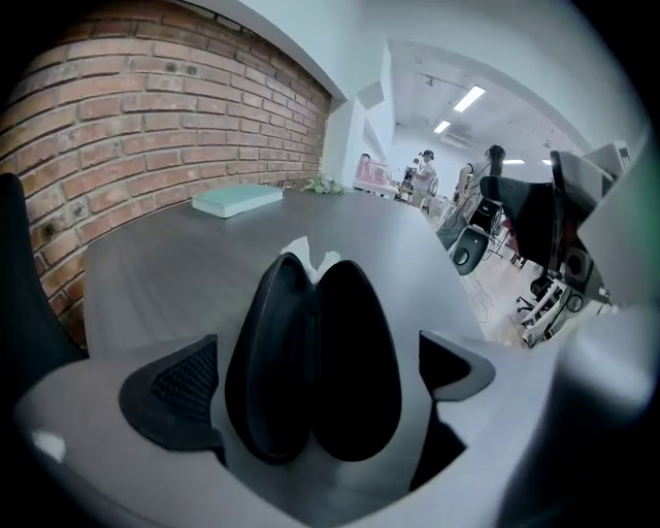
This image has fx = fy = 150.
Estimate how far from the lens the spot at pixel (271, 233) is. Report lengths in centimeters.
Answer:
29.5 cm.
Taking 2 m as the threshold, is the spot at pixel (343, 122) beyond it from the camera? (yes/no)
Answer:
no
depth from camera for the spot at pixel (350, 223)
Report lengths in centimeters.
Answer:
That's 41.4 cm.
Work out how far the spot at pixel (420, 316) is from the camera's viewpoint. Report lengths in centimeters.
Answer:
Maybe 18.3 cm.
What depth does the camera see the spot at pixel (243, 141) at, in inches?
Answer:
About 19.9 in from the camera.
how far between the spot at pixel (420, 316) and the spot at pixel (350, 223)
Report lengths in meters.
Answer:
That's roughly 0.297 m.
